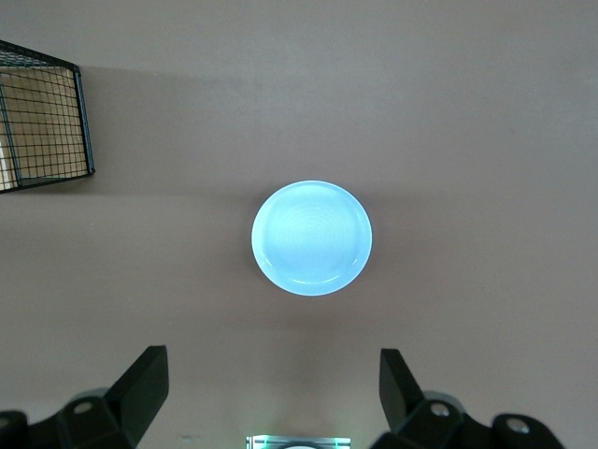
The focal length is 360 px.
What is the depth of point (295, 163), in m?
0.543
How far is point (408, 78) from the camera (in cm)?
51.0
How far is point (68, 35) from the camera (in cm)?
49.9
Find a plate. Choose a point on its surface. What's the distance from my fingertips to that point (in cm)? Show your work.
Where the fingertips would meet: at (277, 357), depth ≈ 16.4 cm
Plate: at (312, 228), depth ≈ 56.7 cm
Forward = object depth - fingertip depth = 56.7 - 16.4 = 40.3 cm
Right of the fingertips ≈ 2.8 cm
Down from the fingertips ≈ -5.5 cm
Total distance = sqrt(forward^2 + right^2 + down^2) = sqrt(40.3^2 + 2.8^2 + (-5.5)^2) = 40.8 cm
